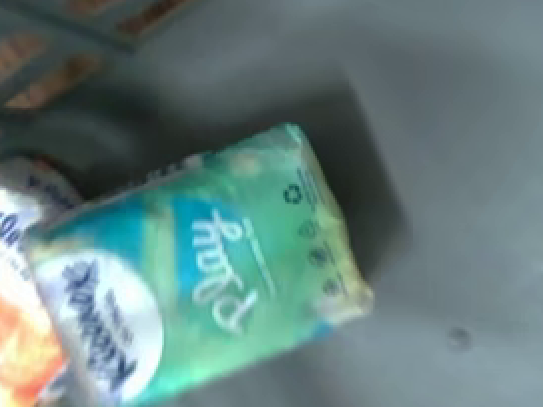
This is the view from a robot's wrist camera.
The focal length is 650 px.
Which is further into the scene, pixel x=372, y=320 or pixel x=316, y=252? Tell me briefly.
Of the two, pixel x=372, y=320 and pixel x=316, y=252, the farther is pixel x=372, y=320.
Which is further into the scene, pixel x=400, y=394 or pixel x=92, y=384? Tell me briefly.
Of the two, pixel x=400, y=394 and pixel x=92, y=384, the farther is pixel x=400, y=394.
Which is further into the scene, pixel x=526, y=358 or pixel x=144, y=316? Tell me briefly.
Of the two, pixel x=526, y=358 and pixel x=144, y=316, the farther is pixel x=526, y=358.
Can you tell if pixel x=350, y=392 is more than 13 cm away from the camera? Yes or no?
Yes.
Taking depth into account, what's the distance between pixel x=350, y=392 and pixel x=526, y=358? Tell me briefly.
The actual distance between pixel x=350, y=392 and pixel x=526, y=358 is close to 5.1 cm.
